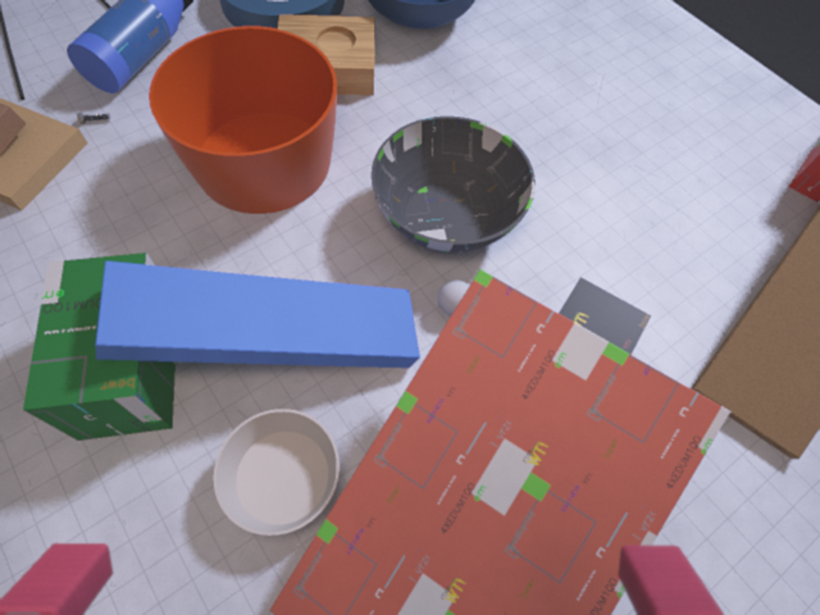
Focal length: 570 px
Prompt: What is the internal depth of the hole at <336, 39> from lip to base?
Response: 4 mm.

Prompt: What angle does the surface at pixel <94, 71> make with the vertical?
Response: 0°.

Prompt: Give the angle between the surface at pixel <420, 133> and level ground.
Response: 72°.

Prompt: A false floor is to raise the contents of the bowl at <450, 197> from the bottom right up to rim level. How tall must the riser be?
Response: 43 mm.

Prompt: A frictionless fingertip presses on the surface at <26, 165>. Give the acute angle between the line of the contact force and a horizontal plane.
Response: 90°.

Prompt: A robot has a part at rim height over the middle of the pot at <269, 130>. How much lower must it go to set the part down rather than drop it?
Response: 69 mm.

